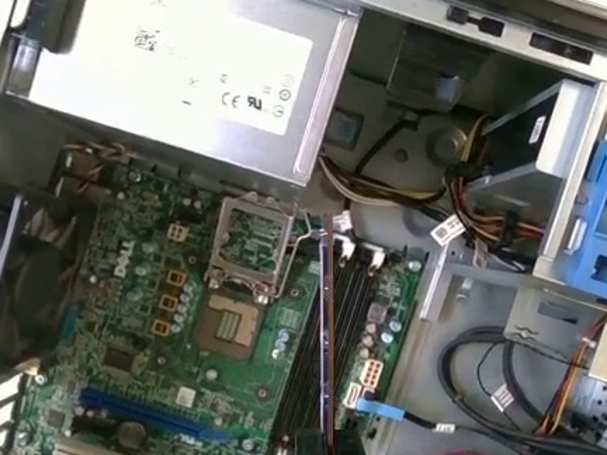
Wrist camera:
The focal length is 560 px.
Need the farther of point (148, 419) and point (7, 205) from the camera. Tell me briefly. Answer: It would be point (148, 419).
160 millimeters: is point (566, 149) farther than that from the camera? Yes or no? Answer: Yes.
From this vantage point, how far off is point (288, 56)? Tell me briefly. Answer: It's 245 millimeters away.
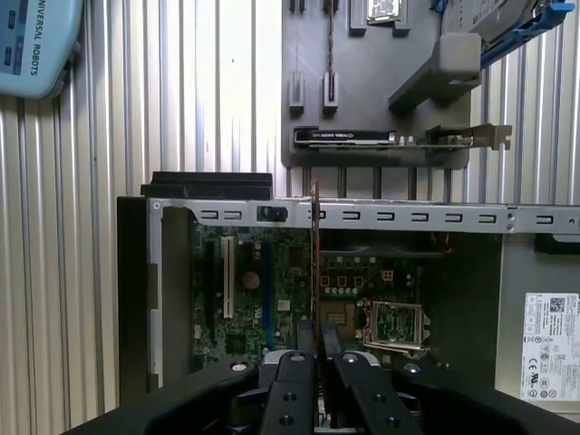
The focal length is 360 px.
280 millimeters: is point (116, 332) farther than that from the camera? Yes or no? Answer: Yes.
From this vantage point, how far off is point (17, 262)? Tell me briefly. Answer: It's 404 millimeters away.
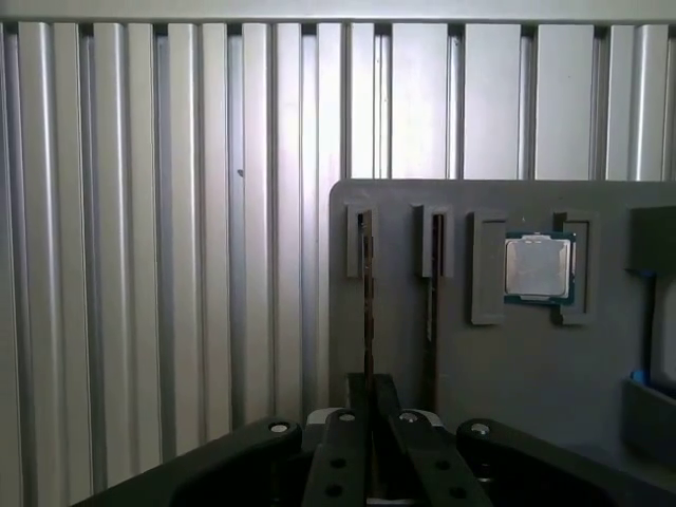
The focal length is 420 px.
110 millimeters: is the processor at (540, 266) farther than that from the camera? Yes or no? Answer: Yes.
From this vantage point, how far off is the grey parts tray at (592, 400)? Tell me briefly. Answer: It's 225 millimeters away.
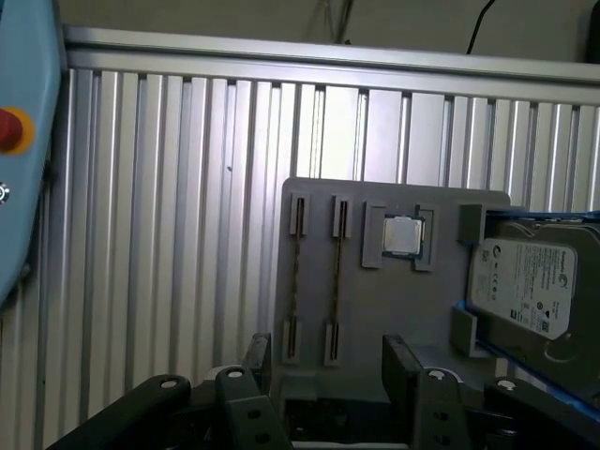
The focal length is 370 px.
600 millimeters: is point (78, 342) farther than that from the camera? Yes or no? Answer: No.
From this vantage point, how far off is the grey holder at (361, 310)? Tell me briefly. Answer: It's 331 millimeters away.
